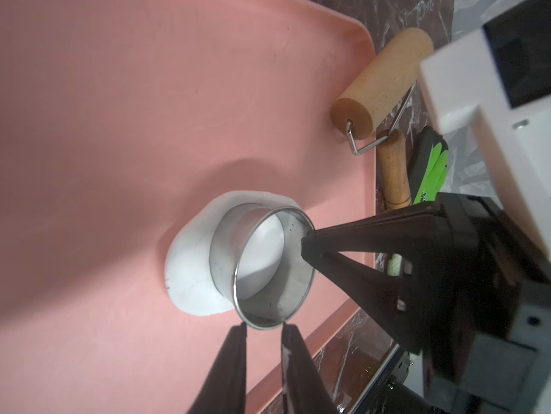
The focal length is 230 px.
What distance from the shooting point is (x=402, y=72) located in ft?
0.638

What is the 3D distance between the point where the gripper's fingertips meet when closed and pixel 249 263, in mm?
67

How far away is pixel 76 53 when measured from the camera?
0.296 feet

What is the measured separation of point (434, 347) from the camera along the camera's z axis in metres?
0.109

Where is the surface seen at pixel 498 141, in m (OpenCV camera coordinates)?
(0.081, -0.022, 0.089)

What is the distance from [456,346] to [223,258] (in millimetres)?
114

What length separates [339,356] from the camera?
0.937 feet

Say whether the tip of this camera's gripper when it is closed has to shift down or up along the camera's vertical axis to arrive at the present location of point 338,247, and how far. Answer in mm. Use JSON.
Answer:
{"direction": "up", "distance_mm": 27}

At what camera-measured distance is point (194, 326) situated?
143 mm

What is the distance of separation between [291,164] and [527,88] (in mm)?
124

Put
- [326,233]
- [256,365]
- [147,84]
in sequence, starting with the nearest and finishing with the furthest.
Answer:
[147,84], [326,233], [256,365]

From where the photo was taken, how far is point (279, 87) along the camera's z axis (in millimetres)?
166

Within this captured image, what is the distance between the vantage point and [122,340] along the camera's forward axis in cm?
11.5

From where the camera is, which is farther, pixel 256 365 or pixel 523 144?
pixel 256 365

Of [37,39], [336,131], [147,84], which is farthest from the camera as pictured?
[336,131]

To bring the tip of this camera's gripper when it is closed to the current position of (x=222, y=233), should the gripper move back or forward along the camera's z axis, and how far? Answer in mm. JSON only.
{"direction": "forward", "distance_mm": 45}

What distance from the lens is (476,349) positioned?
0.086 meters

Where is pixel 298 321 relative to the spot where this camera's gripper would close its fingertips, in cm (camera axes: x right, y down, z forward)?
(2.5, 4.8, 12.0)

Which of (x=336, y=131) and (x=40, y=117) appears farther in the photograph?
(x=336, y=131)

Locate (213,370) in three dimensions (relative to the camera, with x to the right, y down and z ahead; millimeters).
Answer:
(-19, 47, 70)

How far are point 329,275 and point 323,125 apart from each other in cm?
12.1

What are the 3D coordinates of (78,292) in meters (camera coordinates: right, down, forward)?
(-0.090, 0.036, 0.100)

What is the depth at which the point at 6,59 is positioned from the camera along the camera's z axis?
78mm

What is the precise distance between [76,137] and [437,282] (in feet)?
0.554

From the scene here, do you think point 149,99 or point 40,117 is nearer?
point 40,117
